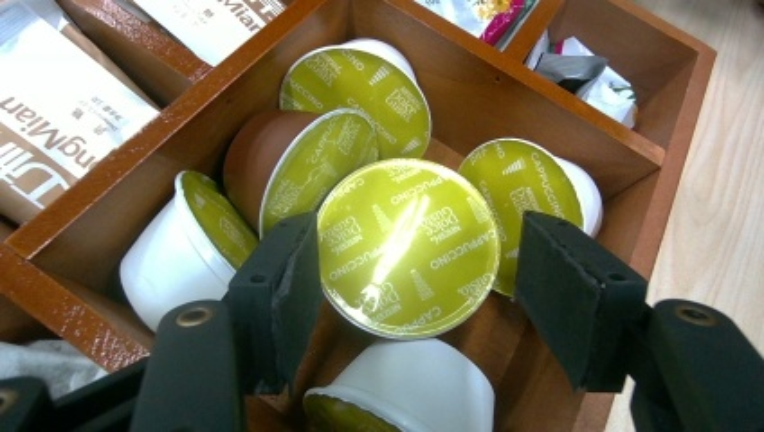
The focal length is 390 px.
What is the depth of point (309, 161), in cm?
10.7
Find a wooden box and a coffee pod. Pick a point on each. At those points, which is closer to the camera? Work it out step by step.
Wooden box: pixel (492, 101), depth ≈ 13.8 cm
Coffee pod: pixel (296, 150), depth ≈ 10.2 cm
Depths: 10.2 < 13.8
Closer to the camera: coffee pod
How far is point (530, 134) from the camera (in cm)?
13.9
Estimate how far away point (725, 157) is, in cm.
19.9
